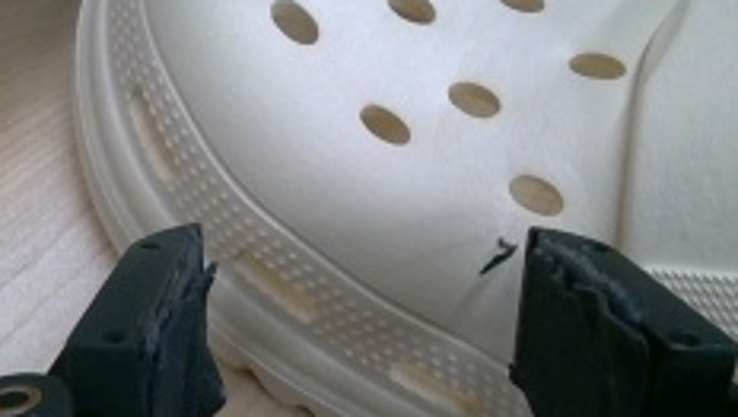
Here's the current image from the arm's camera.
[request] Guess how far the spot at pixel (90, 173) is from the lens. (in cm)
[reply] about 15.2 centimeters
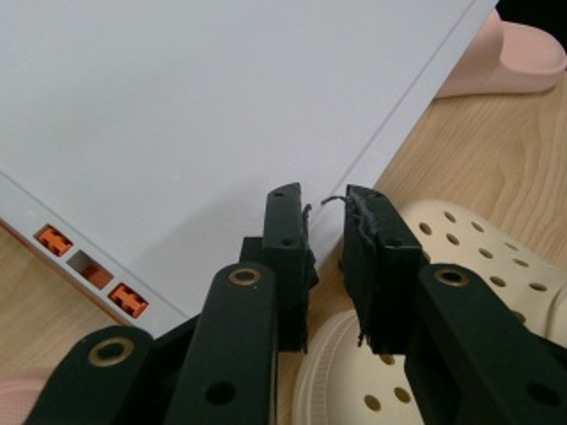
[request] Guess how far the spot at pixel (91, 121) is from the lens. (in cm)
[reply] about 12.3 centimeters
